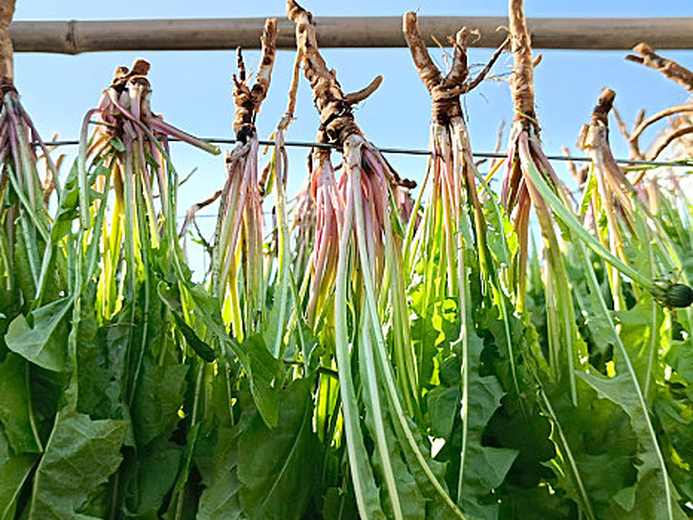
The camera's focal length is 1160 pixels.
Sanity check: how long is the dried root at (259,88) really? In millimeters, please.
Around 65mm long.
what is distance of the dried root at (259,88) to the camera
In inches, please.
Depth: 23.7in.
